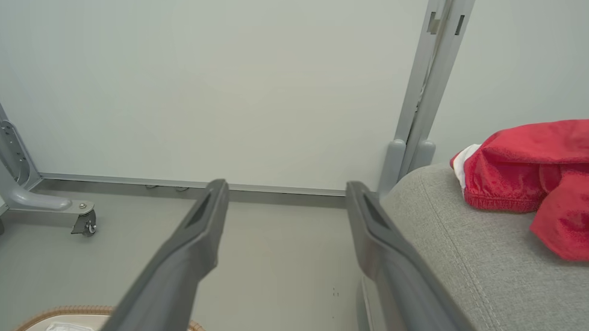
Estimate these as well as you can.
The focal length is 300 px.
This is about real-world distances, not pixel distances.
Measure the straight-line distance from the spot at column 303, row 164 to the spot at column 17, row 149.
About 75.3 cm
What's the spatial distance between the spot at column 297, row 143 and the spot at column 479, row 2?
About 44.4 cm
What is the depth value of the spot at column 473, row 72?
About 61.8 cm
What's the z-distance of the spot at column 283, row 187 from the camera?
About 78.5 cm
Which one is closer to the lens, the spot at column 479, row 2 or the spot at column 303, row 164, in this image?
The spot at column 479, row 2
